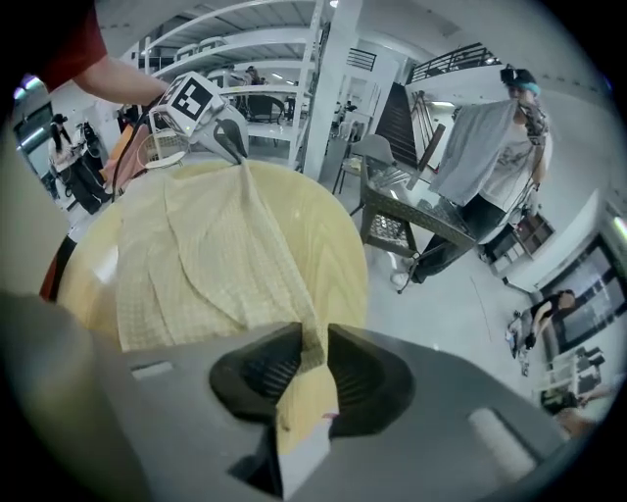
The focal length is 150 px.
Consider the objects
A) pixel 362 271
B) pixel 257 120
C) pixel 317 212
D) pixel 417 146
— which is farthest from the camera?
pixel 417 146

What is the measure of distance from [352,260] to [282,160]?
6.627ft

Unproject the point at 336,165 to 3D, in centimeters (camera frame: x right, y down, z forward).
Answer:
(34.6, -142.9, 226.1)

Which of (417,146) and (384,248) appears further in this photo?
(417,146)

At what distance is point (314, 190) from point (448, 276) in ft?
5.982

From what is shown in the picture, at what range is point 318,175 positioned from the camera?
6.014 feet

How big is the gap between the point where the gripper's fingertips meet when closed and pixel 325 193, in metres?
0.261

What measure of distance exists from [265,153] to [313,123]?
2.704ft

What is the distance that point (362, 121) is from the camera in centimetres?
269.8

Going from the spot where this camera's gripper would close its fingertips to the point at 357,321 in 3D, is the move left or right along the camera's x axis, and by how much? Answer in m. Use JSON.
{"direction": "right", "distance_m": 0.052}

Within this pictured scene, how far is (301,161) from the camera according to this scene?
1729mm

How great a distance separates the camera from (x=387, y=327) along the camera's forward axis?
3.066 ft

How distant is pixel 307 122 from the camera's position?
134.7cm

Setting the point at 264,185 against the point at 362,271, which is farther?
the point at 264,185

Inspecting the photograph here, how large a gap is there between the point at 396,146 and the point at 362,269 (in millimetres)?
4501

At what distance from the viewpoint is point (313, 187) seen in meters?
0.307

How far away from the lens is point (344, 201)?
5.629ft

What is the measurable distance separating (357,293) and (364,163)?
84.3 cm

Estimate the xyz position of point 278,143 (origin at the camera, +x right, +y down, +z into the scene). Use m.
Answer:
(-0.595, -1.705, 2.017)

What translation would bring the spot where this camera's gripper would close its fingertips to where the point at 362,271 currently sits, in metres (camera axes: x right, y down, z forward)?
(0.071, -0.025, 0.087)

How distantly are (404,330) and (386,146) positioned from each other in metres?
1.748

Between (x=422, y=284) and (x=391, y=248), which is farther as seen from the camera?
(x=422, y=284)

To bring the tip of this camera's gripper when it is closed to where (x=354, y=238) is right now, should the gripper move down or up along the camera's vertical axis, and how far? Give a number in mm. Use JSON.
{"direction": "up", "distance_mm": 71}

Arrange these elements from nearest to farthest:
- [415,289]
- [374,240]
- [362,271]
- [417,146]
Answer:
[362,271], [374,240], [415,289], [417,146]

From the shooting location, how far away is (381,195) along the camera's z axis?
1.684ft

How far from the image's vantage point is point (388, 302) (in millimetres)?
1048

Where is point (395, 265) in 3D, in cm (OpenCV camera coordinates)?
(72.7, 13.8, 124.8)
